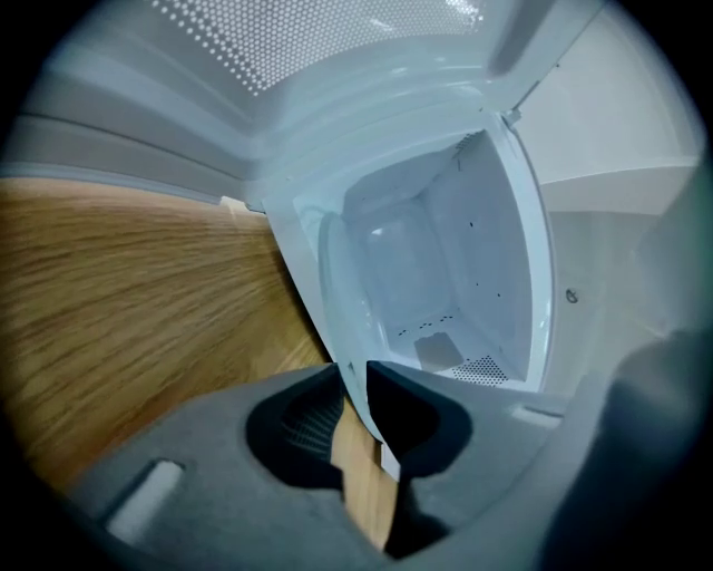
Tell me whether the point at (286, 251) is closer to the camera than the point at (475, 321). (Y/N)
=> Y
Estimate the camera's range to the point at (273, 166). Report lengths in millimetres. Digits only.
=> 89
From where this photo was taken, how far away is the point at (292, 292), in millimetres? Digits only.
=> 162
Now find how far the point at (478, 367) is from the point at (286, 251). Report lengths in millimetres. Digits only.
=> 290
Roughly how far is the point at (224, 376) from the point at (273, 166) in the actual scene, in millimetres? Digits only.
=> 128
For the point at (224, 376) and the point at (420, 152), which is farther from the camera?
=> point at (420, 152)
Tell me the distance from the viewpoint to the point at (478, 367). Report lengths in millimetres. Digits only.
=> 200
